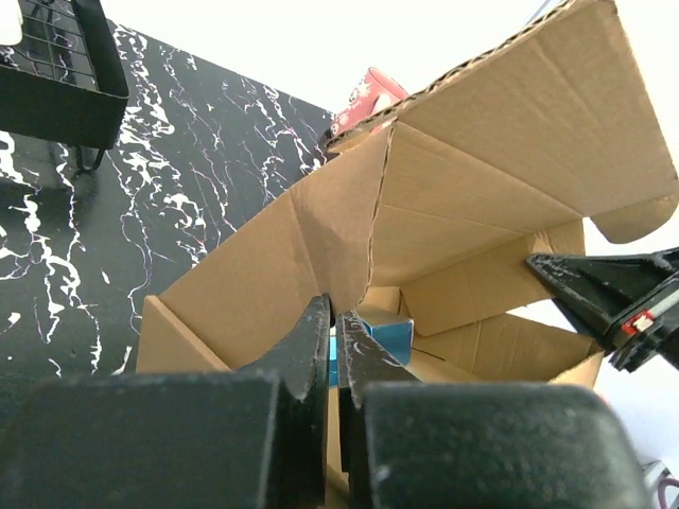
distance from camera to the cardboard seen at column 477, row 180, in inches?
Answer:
Roughly 7.8 inches
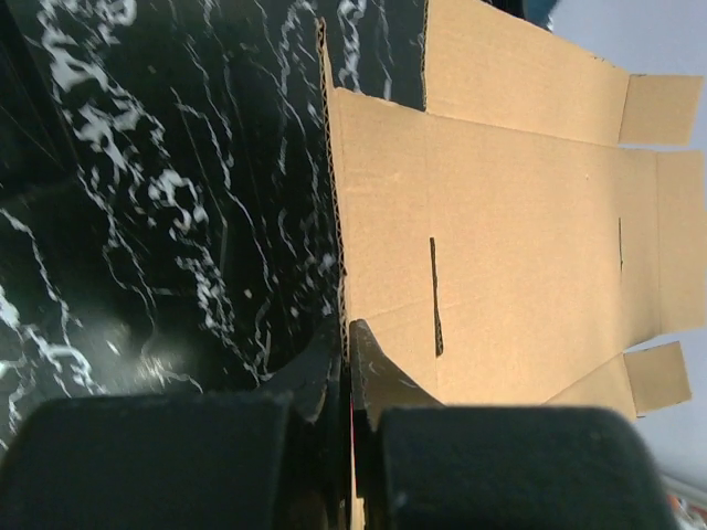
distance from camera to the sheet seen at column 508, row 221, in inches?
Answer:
Roughly 10.1 inches
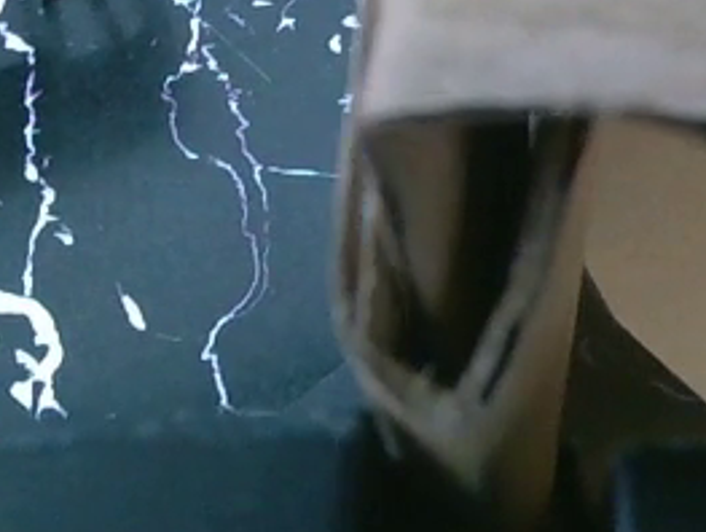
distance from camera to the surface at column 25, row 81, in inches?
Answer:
Roughly 11.2 inches
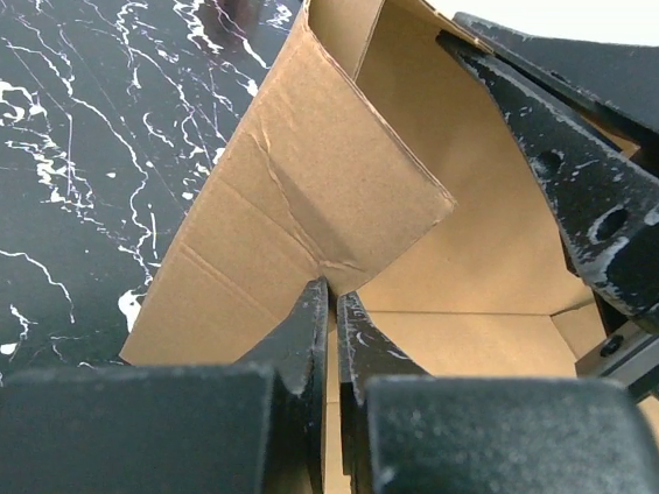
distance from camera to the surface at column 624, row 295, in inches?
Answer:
Roughly 3.2 inches
